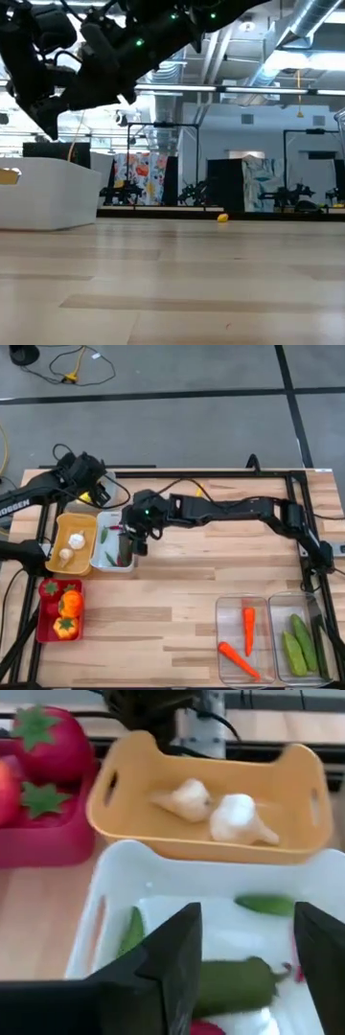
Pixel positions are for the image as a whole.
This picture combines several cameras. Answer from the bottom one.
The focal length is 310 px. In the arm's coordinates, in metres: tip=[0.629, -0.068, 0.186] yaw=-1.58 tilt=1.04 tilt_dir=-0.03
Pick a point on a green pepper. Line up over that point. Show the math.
Green pepper: at (235, 983)
Where the gripper would land: (222, 1025)
Error right in the picture ≈ 0.007 m
Error up in the picture ≈ 0.021 m
Picture right, in the arm's axes = (cos(yaw), sin(yaw)) = (cos(-1.58), sin(-1.58)) = (-0.009, -1.000)
Picture up, in the arm's axes = (-sin(yaw), cos(yaw)) = (1.000, -0.009)
Move = error right × picture right + error up × picture up = 0.007 × (-0.009, -1.000) + 0.021 × (1.000, -0.009) = (0.021, -0.007) m
Goal = tip + move = (0.629, -0.068) + (0.021, -0.007) = (0.650, -0.075) m
Length of the move = √(0.021² + (-0.007)²) = 0.022 m
Lined up before moving (within 0.02 m)? 0.022 ≥ 0.02, so no
